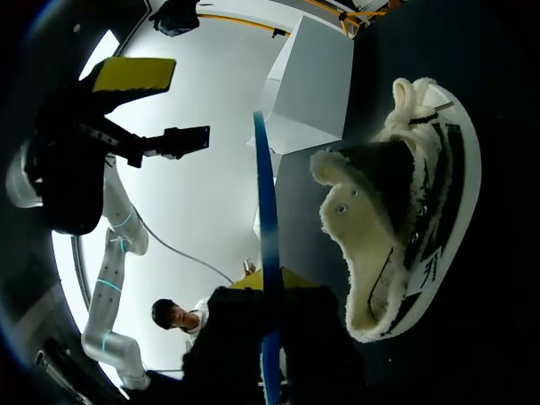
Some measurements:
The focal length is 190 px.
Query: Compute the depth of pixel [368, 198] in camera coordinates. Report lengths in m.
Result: Approximately 0.080 m.
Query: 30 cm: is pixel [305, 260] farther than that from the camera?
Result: Yes
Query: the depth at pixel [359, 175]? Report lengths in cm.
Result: 8.1 cm, roughly.
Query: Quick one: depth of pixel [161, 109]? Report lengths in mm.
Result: Roughly 1183 mm.
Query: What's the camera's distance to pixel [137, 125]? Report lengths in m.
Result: It's roughly 1.143 m from the lens.
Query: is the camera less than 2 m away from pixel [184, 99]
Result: Yes
